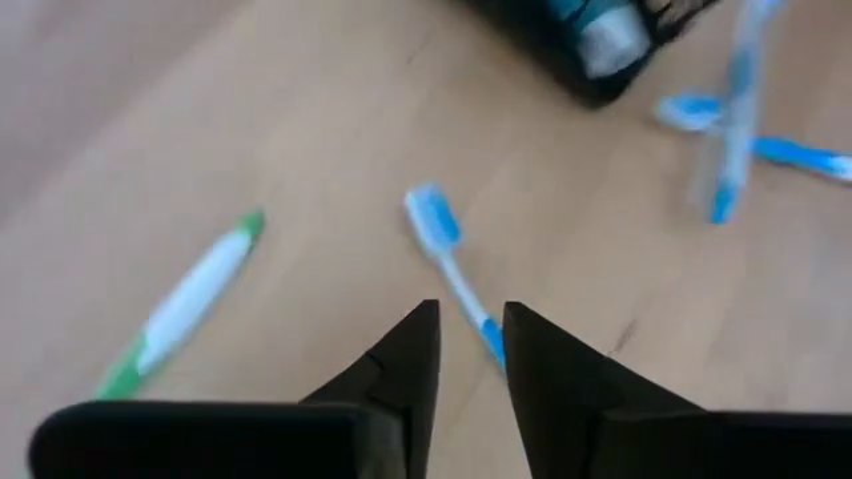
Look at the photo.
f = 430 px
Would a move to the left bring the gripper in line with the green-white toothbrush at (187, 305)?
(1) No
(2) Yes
(2) Yes
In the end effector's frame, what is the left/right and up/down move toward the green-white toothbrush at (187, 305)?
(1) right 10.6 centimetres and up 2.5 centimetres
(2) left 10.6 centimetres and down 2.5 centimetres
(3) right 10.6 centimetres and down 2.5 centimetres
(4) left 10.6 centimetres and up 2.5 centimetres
(2) left 10.6 centimetres and down 2.5 centimetres
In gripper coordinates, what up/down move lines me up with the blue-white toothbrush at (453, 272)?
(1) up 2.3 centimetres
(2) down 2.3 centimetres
(2) down 2.3 centimetres
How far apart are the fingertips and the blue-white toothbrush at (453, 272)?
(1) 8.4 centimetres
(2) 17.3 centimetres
(1) 8.4 centimetres
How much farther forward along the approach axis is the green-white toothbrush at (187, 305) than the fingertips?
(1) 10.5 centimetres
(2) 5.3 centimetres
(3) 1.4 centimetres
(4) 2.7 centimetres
(2) 5.3 centimetres
